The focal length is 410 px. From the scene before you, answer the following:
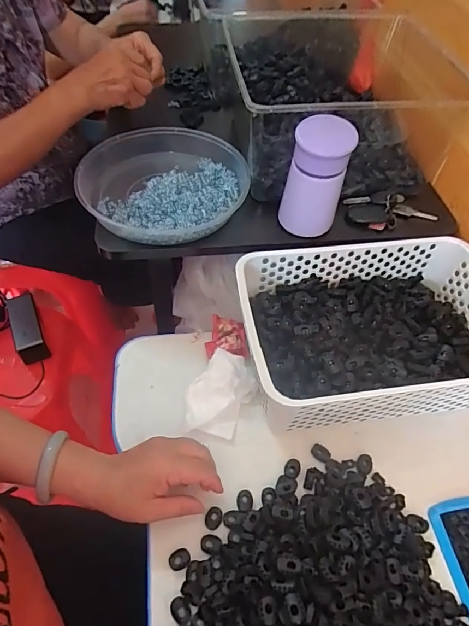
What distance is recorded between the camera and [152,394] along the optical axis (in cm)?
52.7

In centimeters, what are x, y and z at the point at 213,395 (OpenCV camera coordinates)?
(-2.7, 10.0, 50.3)

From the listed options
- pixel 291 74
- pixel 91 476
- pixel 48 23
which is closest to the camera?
pixel 91 476

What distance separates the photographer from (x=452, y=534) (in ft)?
1.457

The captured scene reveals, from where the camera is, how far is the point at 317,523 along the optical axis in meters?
0.402

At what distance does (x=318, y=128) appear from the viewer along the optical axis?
0.489 metres

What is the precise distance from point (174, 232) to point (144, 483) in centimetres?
29.5

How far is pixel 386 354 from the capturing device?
508 mm

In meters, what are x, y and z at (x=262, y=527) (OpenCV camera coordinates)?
(0.027, 0.217, 0.415)

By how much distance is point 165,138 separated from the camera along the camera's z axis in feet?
2.167

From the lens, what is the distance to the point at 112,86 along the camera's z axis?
0.616m

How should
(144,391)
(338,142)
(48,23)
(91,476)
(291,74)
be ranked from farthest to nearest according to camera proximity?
(48,23), (291,74), (144,391), (338,142), (91,476)

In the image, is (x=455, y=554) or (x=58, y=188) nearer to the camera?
(x=455, y=554)

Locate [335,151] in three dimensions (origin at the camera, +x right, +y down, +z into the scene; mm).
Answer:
(113, -183, 476)

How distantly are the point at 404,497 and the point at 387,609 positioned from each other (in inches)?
4.83

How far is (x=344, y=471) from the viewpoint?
46.9 centimetres

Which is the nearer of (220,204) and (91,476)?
(91,476)

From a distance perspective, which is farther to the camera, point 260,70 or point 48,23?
point 48,23

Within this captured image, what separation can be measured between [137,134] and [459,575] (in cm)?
69.9

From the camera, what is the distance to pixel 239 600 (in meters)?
0.371

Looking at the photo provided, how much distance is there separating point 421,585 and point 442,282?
0.376 meters

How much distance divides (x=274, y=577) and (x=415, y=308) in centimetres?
36.6

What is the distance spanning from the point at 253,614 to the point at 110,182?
60.5 centimetres
